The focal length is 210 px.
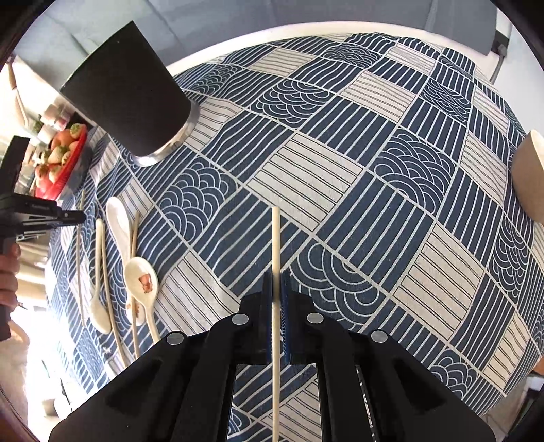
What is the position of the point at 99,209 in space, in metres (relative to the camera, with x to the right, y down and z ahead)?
(-0.325, -0.031, 0.298)

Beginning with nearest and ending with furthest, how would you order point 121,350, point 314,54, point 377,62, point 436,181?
point 436,181 → point 121,350 → point 377,62 → point 314,54

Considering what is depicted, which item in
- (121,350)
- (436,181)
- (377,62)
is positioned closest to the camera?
(436,181)

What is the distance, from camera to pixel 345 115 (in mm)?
227

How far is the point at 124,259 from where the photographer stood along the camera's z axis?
24.0cm

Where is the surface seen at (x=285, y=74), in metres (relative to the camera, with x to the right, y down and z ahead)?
(0.024, -0.248, 0.278)

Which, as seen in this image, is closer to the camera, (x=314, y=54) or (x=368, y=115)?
(x=368, y=115)

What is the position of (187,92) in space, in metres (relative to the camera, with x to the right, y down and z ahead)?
(-0.168, -0.266, 0.332)

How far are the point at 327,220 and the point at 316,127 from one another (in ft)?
0.392

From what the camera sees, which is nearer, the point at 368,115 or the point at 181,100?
the point at 368,115

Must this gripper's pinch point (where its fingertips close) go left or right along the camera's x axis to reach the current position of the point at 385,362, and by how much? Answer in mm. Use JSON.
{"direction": "right", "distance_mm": 37}

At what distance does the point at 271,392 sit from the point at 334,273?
0.444ft

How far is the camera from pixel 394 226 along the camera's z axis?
6.98 inches

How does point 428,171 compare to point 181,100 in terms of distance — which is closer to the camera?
point 428,171

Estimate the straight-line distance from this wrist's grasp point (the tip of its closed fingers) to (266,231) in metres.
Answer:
0.085

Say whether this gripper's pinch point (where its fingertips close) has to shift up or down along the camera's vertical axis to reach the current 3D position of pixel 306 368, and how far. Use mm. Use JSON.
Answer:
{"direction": "down", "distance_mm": 95}

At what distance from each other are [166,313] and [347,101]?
354 mm

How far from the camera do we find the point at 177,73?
0.375 metres

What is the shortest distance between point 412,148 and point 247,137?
20.7cm

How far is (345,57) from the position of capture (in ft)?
0.867

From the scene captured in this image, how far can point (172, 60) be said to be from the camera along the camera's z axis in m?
0.334

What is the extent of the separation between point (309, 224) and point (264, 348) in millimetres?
146

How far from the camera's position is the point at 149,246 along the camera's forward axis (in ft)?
0.787

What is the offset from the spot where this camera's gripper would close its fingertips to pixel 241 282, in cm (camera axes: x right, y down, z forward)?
(-3.0, 1.9, 6.9)

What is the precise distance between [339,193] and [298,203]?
0.141ft

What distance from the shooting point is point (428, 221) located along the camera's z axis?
16.8 cm

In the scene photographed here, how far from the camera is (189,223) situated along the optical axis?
23.4cm
